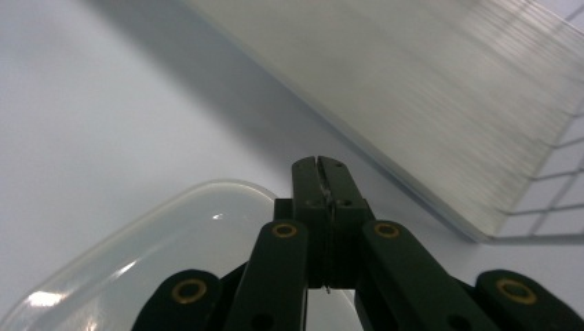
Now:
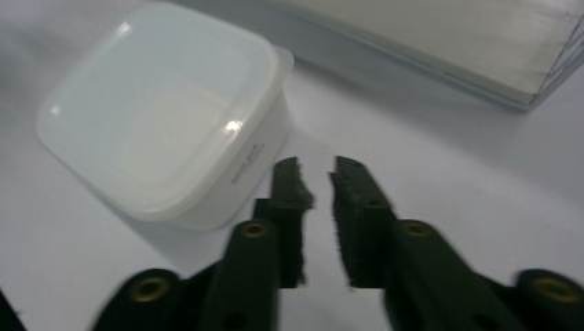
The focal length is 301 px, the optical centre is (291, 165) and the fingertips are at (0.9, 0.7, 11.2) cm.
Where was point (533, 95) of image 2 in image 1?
[490, 238]
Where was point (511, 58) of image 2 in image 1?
[476, 185]
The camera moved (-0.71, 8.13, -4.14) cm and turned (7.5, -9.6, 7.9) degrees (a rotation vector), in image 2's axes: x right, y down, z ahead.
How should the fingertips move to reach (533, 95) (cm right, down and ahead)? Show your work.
In image 1: (490, 238)
Lens distortion: small
With the camera's turn undone = (490, 238) rotated by (-7.5, 9.6, -7.9) degrees = (596, 258)
Disparity in y = 258 - 95 = 163 px
Pixels from centre = 258 - 165 = 93 px
Depth = (focal length * move down - pixels from centre * move ahead) / disparity = (301 * 8.13 - 93 * (-4.14)) / 163 = (2447.13 - (-385.02)) / 163 = 2832.15 / 163 = 17.4 cm
Right of the camera ~ 14.2 cm
Down from the camera ~ -4.1 cm
Offset = (right, down, depth) - fingertips = (14.2, -4.1, 17.4) - (0.9, 0.7, 11.2) = (13.3, -4.8, 6.2) cm
Between the fingers? no
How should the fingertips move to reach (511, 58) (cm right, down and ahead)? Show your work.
In image 1: (476, 185)
Lens distortion: small
With the camera's turn undone = (476, 185) rotated by (-7.5, 9.6, -7.9) degrees = (561, 197)
Disparity in y = 197 - 58 = 139 px
Pixels from centre = 197 - 165 = 32 px
Depth = (focal length * move down - pixels from centre * move ahead) / disparity = (301 * 8.13 - 32 * (-4.14)) / 139 = (2447.13 - (-132.48)) / 139 = 2579.61 / 139 = 18.6 cm
Right of the camera ~ 13.8 cm
Down from the camera ~ -6.7 cm
Offset = (right, down, depth) - fingertips = (13.8, -6.7, 18.6) - (0.9, 0.7, 11.2) = (12.9, -7.4, 7.4) cm
Between the fingers? no
